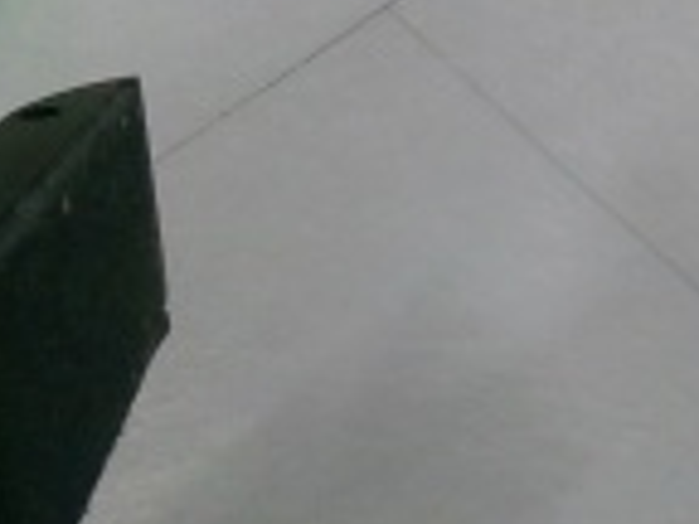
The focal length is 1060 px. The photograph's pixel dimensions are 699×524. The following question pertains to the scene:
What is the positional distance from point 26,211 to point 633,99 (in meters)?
0.10

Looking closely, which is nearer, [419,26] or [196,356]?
[196,356]

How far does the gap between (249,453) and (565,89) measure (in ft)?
0.23

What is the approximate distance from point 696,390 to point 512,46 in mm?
60

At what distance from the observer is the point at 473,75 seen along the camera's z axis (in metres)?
0.16

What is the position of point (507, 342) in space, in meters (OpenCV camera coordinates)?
(0.021, 0.010, 0.137)

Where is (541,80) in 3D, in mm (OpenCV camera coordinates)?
(29, -27, 156)

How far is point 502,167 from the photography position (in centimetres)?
15.0

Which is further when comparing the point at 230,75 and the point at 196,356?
the point at 230,75

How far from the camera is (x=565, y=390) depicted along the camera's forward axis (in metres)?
0.13

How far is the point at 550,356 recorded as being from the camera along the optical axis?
13.6cm

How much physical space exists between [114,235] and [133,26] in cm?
7.6

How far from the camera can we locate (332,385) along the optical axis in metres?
0.14

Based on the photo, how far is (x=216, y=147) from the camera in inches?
6.08

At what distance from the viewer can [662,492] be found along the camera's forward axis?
127 mm

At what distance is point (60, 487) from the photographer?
8.7 centimetres

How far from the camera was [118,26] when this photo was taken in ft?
0.54

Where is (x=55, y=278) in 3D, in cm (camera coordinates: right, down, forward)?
(-2.3, 0.1, 8.6)

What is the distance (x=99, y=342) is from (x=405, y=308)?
2.16 inches
